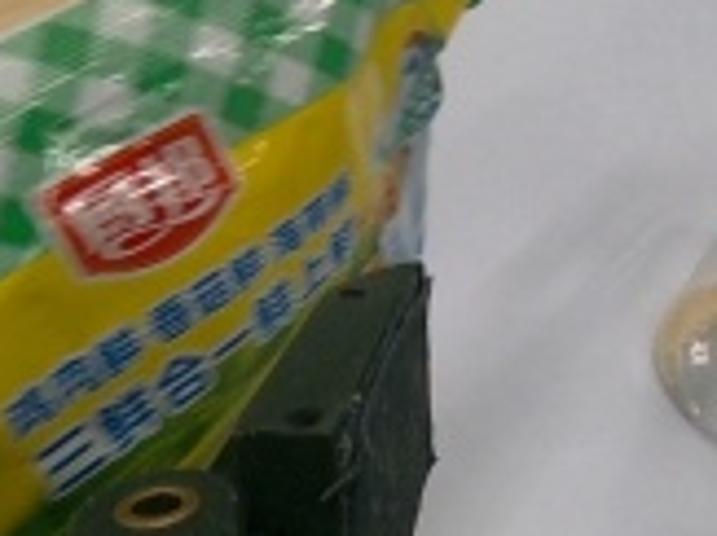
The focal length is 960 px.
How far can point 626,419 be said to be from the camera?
1.072 feet

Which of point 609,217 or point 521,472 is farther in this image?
point 609,217

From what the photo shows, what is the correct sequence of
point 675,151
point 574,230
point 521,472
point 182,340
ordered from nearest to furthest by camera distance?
point 182,340 < point 521,472 < point 574,230 < point 675,151

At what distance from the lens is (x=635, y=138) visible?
0.416 meters

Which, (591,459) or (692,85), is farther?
(692,85)

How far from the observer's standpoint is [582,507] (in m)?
0.304

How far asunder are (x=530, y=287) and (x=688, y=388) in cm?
7.0

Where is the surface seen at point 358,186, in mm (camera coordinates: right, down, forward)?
(1, -13, 161)

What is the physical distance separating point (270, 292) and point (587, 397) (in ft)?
0.677

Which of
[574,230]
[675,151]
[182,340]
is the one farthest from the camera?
[675,151]

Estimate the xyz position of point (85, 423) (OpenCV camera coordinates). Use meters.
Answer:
(-0.036, 0.022, 0.141)

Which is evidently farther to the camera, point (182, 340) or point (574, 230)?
point (574, 230)

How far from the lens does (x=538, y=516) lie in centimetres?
30.0

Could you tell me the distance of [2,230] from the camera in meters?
0.127

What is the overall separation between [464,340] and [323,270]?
0.186 metres

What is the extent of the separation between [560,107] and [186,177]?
12.25 inches

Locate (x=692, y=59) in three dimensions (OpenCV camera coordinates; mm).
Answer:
(165, -104, 456)

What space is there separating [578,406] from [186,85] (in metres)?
0.226

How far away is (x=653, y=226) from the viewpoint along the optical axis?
0.385 meters

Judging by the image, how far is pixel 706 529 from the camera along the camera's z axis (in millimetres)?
303

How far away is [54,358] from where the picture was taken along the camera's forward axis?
0.134 m

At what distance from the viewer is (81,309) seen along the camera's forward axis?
13.3 cm
